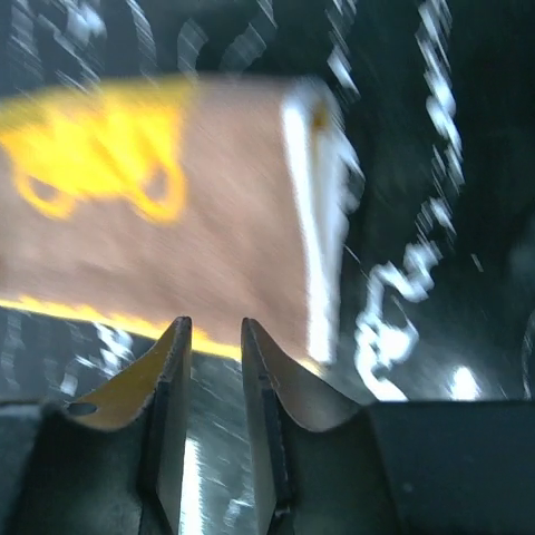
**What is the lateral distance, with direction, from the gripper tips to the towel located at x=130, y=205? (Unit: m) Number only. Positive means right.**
-0.045

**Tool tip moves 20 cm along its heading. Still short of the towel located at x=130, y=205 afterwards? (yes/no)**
no

